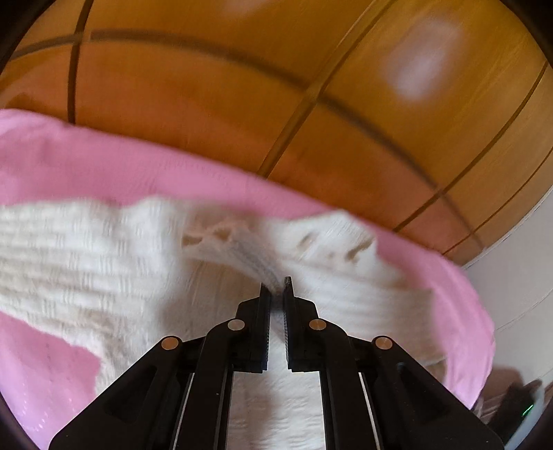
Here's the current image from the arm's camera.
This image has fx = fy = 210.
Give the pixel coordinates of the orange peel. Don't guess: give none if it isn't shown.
none
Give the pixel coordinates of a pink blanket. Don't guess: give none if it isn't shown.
(104,162)
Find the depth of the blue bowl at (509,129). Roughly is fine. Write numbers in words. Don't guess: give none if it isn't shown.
none
